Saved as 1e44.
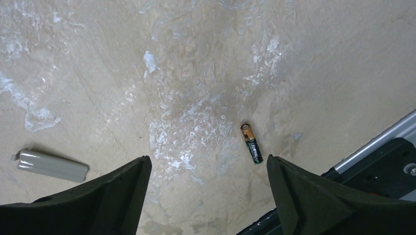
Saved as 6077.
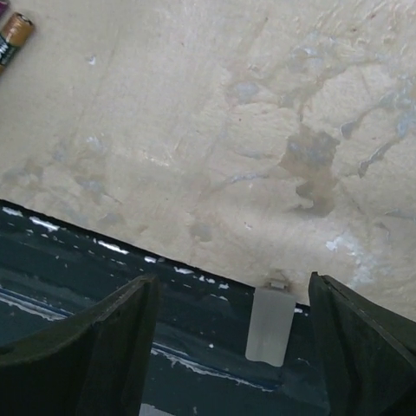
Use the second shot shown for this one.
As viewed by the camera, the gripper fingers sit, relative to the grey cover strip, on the left.
